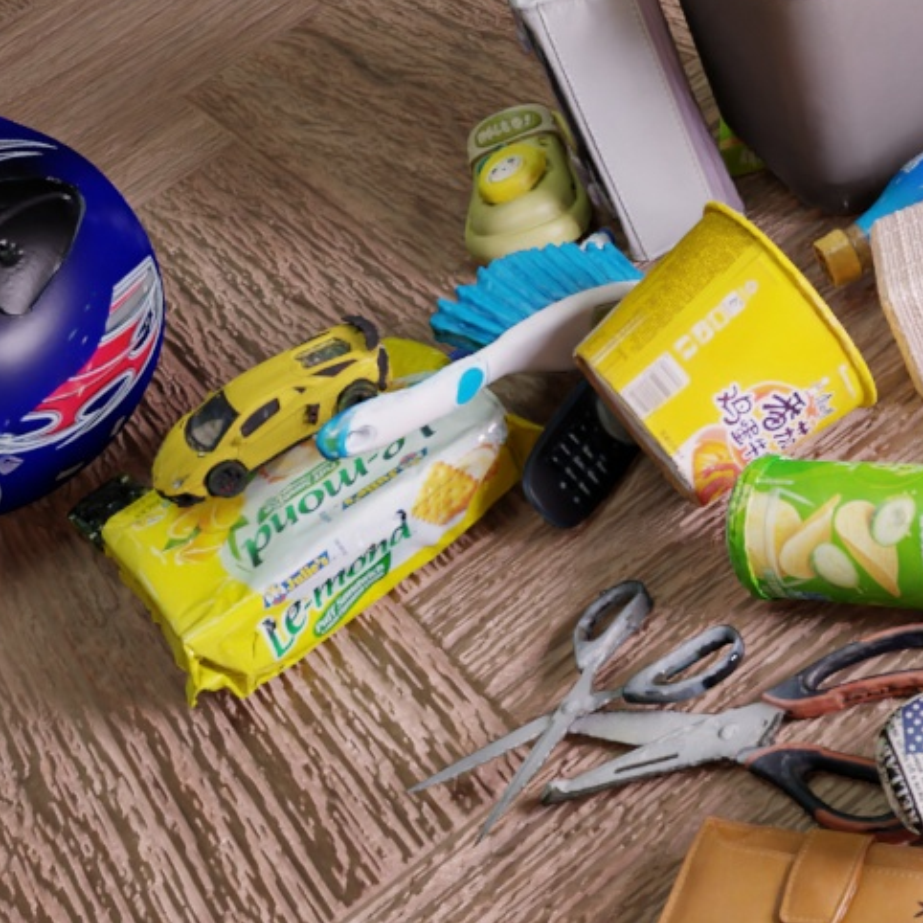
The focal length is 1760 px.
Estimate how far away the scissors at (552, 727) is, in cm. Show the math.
Opposite edges: (484, 825), (742, 654)
Physical span parallel to the image plane: about 14.8 cm
Span in the image = sqrt((742 - 484)^2 + (825 - 654)^2) = 310 px
Distance = focal length * physical span / span in the image = 1760 * 14.8 / 310 = 84.0 cm
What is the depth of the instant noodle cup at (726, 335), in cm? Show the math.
Opposite edges: (704, 206), (876, 403)
Physical span parallel to the image plane: about 13.8 cm
Span in the image = sqrt((876 - 704)^2 + (403 - 206)^2) = 262 px
Distance = focal length * physical span / span in the image = 1760 * 13.8 / 262 = 92.7 cm
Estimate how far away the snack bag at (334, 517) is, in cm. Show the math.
Opposite edges: (186, 698), (537, 428)
Physical span parallel to the image plane: about 25.4 cm
Span in the image = sqrt((537 - 186)^2 + (698 - 428)^2) = 443 px
Distance = focal length * physical span / span in the image = 1760 * 25.4 / 443 = 100.9 cm
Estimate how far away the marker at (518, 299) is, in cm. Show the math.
Opposite edges: (432, 331), (618, 249)
Physical span parallel to the image plane: about 13.2 cm
Span in the image = sqrt((618 - 432)^2 + (331 - 249)^2) = 203 px
Distance = focal length * physical span / span in the image = 1760 * 13.2 / 203 = 114.4 cm
